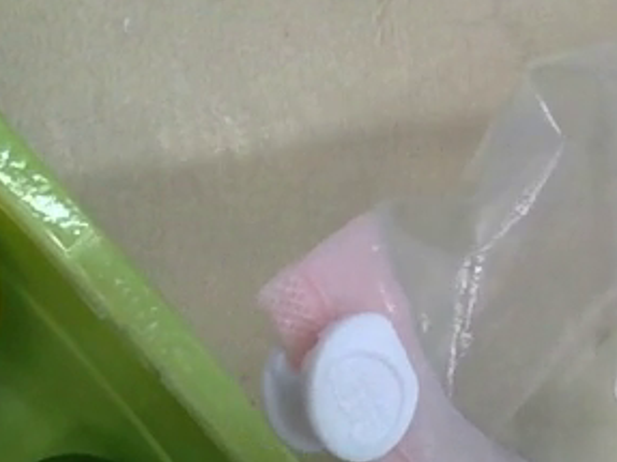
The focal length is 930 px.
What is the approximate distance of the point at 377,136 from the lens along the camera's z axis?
0.268m

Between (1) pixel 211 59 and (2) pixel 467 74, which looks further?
(2) pixel 467 74

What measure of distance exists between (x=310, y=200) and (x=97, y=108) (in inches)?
2.34

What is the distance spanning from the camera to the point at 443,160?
0.911 feet

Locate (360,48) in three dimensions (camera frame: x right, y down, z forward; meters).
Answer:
(0.015, -0.050, 0.266)

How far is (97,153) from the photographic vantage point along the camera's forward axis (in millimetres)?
236

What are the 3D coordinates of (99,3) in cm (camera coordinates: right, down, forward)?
(-4.8, -5.3, 23.7)

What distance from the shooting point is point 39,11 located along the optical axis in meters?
0.231

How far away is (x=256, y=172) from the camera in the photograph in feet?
0.830

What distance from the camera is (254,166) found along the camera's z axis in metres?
0.252

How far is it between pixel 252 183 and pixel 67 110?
0.049 m

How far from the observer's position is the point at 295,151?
0.844 feet

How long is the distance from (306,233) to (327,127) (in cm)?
3.0

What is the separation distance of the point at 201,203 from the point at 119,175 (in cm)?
2.1

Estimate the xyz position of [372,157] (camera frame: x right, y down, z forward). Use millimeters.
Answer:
(19, -20, 268)

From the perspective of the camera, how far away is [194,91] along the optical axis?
0.246 m

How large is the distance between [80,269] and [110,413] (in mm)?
61

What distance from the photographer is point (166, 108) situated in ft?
0.796

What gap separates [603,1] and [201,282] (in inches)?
6.42
